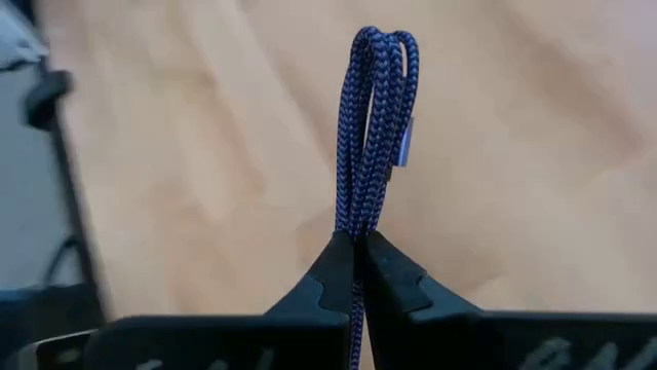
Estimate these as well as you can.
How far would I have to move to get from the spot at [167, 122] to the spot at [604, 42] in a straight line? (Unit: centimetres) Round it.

29 centimetres

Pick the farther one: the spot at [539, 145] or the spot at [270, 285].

The spot at [270, 285]

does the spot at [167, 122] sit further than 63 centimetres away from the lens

No

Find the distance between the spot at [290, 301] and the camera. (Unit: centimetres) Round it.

6 centimetres

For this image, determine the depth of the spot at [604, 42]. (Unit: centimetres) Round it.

18 centimetres

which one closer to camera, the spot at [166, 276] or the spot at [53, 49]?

The spot at [166, 276]

